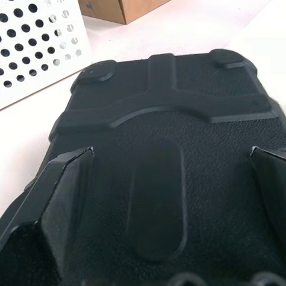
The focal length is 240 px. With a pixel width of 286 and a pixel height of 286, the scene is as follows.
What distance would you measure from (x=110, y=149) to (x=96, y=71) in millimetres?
78

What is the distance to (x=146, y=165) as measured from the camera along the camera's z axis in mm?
99

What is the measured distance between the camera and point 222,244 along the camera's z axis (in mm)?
75

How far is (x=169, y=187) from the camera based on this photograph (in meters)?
0.090

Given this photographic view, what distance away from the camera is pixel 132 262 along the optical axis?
0.074 m

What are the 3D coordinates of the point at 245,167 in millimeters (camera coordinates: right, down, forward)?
(41, 10, 93)

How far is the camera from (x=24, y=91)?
26.7 centimetres

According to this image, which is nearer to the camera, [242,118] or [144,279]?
[144,279]

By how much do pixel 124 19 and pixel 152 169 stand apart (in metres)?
0.345

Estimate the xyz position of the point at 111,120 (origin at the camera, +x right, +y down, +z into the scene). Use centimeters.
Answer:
(-1.6, -1.1, 12.0)

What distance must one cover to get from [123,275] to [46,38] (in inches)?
10.19

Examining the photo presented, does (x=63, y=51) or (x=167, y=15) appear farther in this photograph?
(x=167, y=15)

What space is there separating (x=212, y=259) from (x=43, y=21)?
26.6 centimetres

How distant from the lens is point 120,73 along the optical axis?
0.162m

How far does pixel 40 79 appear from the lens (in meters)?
0.272

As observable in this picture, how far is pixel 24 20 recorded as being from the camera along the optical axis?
0.771 ft

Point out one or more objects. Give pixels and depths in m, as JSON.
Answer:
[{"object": "textured lid", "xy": [169, 128], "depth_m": 0.112}]

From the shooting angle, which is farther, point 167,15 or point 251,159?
point 167,15
